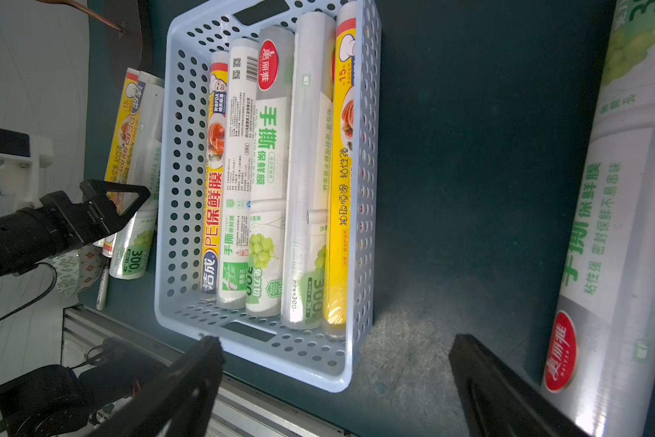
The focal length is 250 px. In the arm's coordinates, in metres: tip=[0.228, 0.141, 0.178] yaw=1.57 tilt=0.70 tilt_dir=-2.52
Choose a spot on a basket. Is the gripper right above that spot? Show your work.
Basket: at (316, 358)
Spot straight below the gripper: (404, 283)
Offset right in the picture ≈ -0.062 m
Offset up in the picture ≈ -0.054 m
Picture right, in the arm's axes = (cos(yaw), sin(yaw)) = (cos(1.57), sin(1.57)) = (0.001, 1.000)
Picture up, in the arm's axes = (-sin(yaw), cos(yaw)) = (-1.000, 0.001)
Move = offset right × picture right + offset up × picture up = -0.062 × (0.001, 1.000) + (-0.054) × (-1.000, 0.001) = (0.054, -0.062) m
New position = tip + move = (0.228, 0.141) + (0.054, -0.062) = (0.282, 0.079) m
Length of the move = √(0.054² + (-0.062)²) = 0.082 m
Lined up (within 0.02 m)? 0.082 ≥ 0.02, so no
